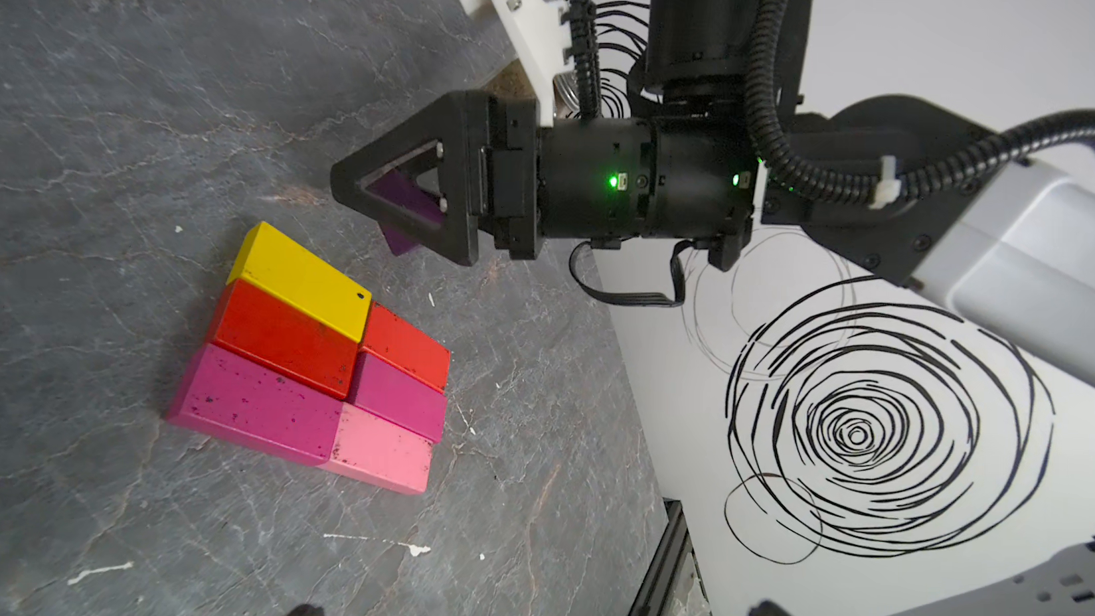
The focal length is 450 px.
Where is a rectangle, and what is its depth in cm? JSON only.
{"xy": [264, 330], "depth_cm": 19.1}
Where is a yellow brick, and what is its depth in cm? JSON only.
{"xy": [277, 263], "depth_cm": 20.3}
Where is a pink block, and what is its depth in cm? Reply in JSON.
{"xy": [238, 402], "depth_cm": 17.6}
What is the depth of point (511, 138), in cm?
19.4
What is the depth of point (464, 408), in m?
0.310
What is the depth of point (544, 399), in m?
0.403
